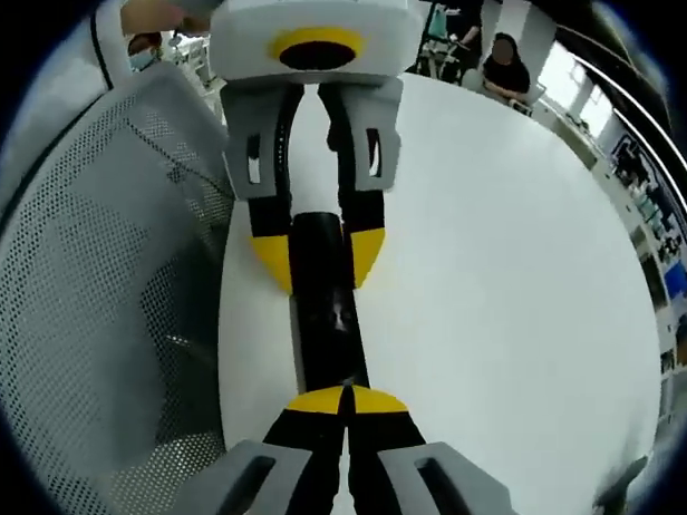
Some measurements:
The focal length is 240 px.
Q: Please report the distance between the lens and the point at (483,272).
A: 18.9 cm
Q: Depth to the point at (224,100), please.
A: 8.7 cm
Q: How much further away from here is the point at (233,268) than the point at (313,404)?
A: 8.9 cm
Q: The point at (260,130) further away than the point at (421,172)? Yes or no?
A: no
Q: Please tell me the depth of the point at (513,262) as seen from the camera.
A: 19.9 cm
